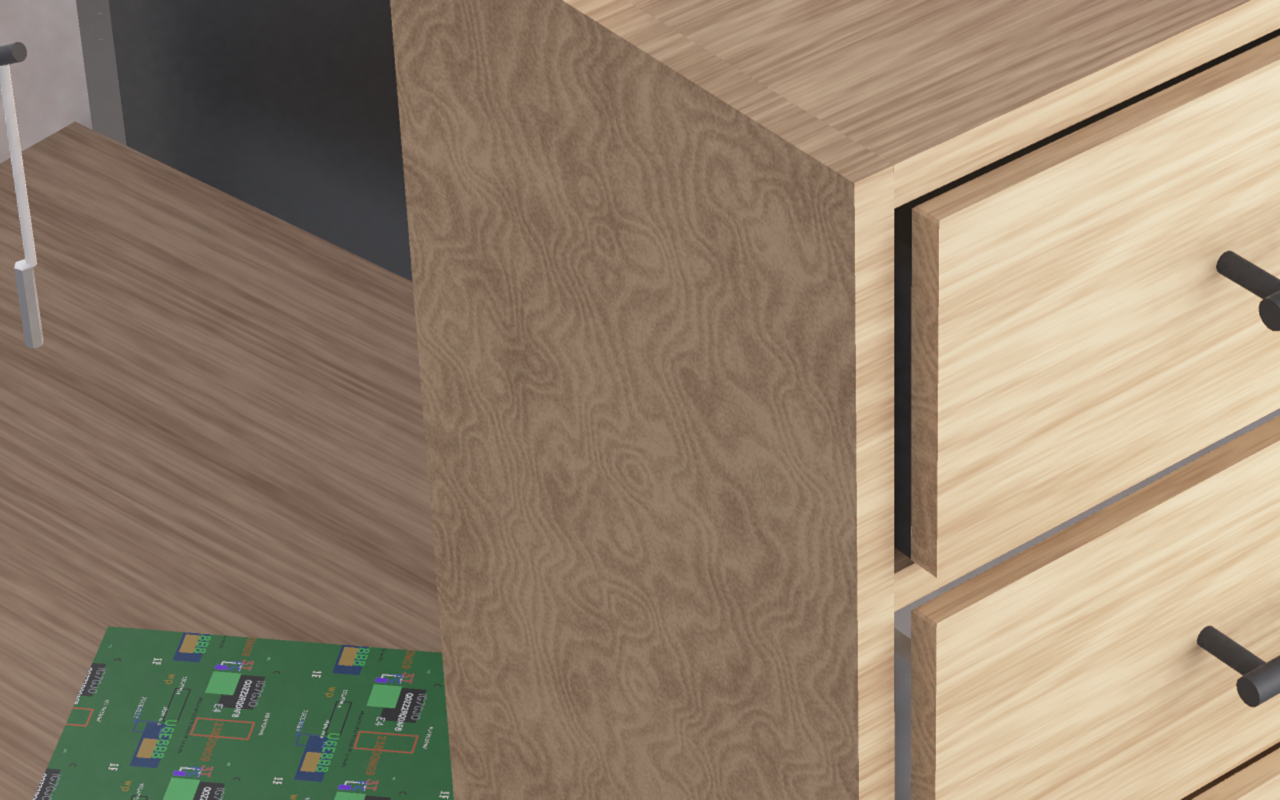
true distance the spot at pixel [280, 739] to the spot at pixel [443, 725] (m)	0.07
the spot at pixel [800, 75]/the spot at pixel [153, 635] closer to camera	spot at pixel [800, 75]
front-most of the spot at pixel [443, 725], the spot at pixel [856, 485]	spot at pixel [856, 485]
Euclidean the spot at pixel [153, 635]–the spot at pixel [867, 255] (m)	0.84
the spot at pixel [280, 739] observed depth (m)	1.93
the spot at pixel [263, 217] depth value (m)	2.33
the spot at pixel [867, 255] depth (m)	1.22
real distance the spot at pixel [263, 217] to the spot at pixel [856, 485] (m)	1.10
